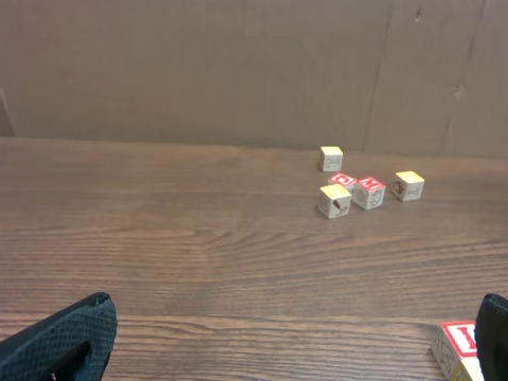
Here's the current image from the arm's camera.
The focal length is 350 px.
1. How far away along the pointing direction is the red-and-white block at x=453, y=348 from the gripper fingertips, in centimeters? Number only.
10.3
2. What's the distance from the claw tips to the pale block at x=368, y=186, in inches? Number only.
14.7
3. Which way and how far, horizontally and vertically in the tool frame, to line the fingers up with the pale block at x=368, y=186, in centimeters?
right by 10.2, down by 12.1
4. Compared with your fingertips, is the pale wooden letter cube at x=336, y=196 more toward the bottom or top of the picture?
top
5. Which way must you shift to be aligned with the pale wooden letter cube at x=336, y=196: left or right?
right
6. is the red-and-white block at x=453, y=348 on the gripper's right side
yep
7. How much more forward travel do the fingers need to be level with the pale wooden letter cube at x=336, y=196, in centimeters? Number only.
30.9
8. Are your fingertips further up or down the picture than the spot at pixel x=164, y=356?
up
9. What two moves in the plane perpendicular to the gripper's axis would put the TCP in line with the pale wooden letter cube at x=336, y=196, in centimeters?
right by 5.5, down by 12.1
